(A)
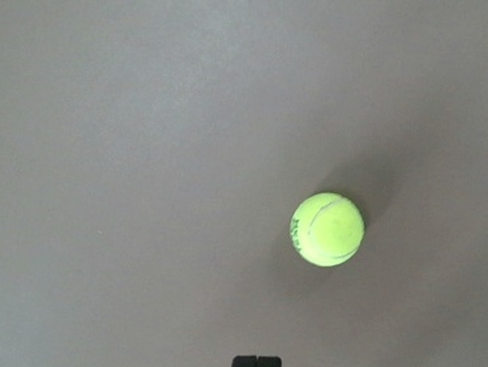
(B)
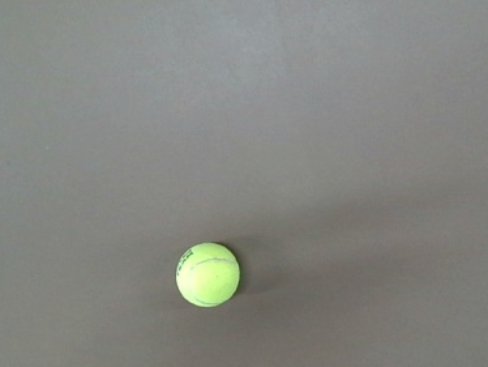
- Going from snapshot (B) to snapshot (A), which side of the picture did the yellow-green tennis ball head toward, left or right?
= right
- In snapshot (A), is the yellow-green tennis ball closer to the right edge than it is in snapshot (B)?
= yes
